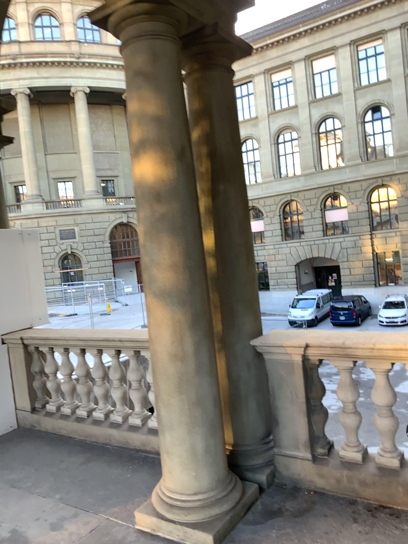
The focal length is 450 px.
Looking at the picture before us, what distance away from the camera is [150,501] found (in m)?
2.79

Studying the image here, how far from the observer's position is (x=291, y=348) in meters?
2.96

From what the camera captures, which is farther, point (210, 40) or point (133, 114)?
point (210, 40)

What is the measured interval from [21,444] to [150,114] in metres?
3.33

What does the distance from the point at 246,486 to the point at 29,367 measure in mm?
2753

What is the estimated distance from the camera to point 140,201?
2.68 m

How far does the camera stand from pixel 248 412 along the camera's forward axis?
10.5ft

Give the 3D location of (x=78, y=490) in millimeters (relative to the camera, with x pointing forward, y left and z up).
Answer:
(3250, 897, -1622)

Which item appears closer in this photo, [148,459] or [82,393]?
[148,459]

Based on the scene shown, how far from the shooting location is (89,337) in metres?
4.14

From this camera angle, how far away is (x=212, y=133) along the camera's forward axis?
3.19 m

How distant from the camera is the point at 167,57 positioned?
268cm

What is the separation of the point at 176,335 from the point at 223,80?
1833mm

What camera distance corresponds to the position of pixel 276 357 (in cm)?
304

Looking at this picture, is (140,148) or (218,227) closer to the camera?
(140,148)

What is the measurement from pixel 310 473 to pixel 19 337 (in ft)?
10.3

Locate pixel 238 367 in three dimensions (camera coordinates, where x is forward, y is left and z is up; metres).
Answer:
(3.20, -0.25, -0.72)

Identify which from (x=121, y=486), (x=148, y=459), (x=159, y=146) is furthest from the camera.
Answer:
(x=148, y=459)

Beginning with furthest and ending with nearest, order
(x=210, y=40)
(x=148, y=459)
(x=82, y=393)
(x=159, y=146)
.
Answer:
(x=82, y=393) → (x=148, y=459) → (x=210, y=40) → (x=159, y=146)

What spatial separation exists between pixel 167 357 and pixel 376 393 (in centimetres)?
130

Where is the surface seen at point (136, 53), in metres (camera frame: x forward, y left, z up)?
(2.62, 0.39, 1.24)

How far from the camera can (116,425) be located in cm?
407

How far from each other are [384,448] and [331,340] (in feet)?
2.38
